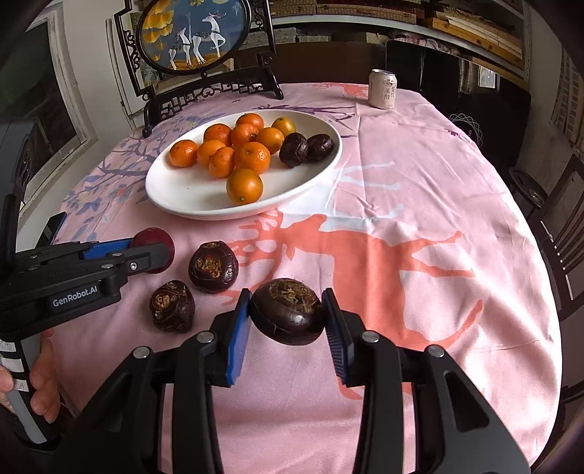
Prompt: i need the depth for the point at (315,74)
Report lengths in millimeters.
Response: 961 millimeters

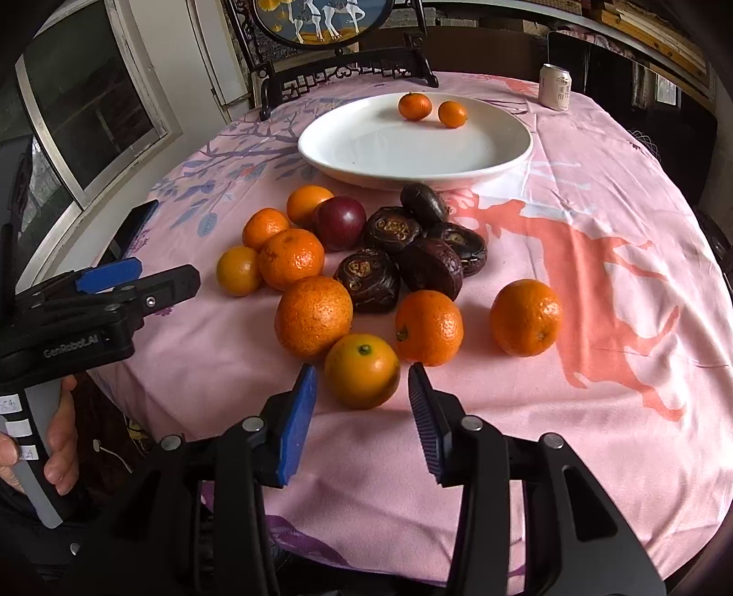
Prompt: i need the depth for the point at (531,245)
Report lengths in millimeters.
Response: 179 millimeters

